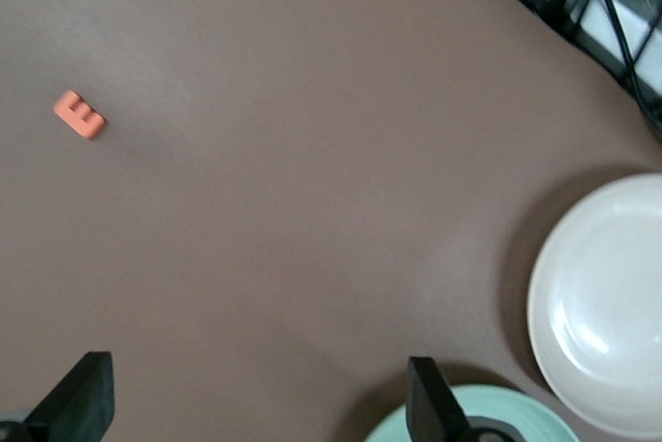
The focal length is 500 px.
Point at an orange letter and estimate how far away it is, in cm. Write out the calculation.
Location: (79, 115)
Endpoints: (59, 98), (99, 133)
Size in pixels = sqrt((99 - 59)^2 + (133 - 98)^2) = 53 px
Physical size ≈ 3.7 cm
Distance from the camera = focal length * physical size / size in pixels = 500 * 3.7 / 53 = 34.9 cm
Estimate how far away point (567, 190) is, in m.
0.390
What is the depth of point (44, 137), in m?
0.364
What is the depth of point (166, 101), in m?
0.368
